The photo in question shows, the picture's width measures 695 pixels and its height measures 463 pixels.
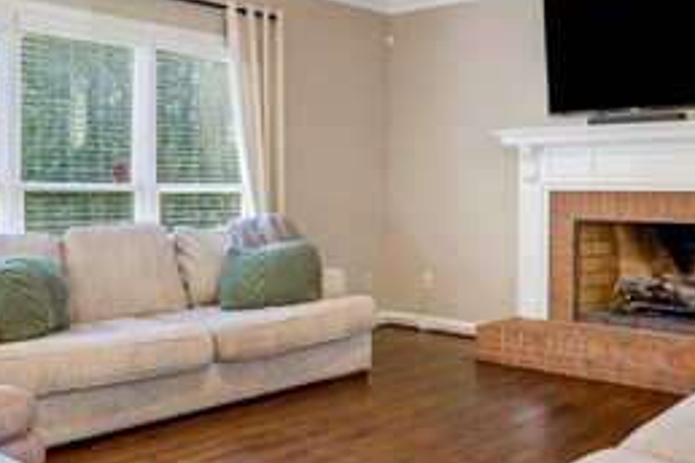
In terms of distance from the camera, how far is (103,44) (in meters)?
4.66

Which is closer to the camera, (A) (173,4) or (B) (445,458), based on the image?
(B) (445,458)

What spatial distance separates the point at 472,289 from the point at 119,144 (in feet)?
8.93

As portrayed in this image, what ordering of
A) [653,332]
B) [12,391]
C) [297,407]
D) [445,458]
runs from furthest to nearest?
1. [653,332]
2. [297,407]
3. [445,458]
4. [12,391]

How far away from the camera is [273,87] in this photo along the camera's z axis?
532 centimetres

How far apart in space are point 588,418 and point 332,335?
1.37 meters

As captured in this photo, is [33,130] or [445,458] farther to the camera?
[33,130]

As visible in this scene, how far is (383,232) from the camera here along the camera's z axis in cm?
633

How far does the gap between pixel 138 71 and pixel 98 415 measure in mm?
2274

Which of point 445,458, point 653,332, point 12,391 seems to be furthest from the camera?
point 653,332

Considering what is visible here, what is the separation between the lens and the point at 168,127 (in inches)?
197

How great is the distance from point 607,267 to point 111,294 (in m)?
3.24

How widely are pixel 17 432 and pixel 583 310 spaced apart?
4056 mm

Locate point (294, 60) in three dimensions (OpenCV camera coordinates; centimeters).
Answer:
(-37, -123, 559)

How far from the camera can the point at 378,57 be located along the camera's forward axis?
621cm

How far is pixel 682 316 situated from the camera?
490cm

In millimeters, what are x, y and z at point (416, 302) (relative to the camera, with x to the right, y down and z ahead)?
(548, 554, 6211)

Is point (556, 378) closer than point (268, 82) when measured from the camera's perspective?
Yes

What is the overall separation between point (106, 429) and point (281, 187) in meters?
2.28

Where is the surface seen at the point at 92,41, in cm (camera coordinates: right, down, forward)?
(-148, -111, 461)

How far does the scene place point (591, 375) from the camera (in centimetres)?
446

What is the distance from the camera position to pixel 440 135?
6.04 metres

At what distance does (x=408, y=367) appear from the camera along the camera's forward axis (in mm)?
4810
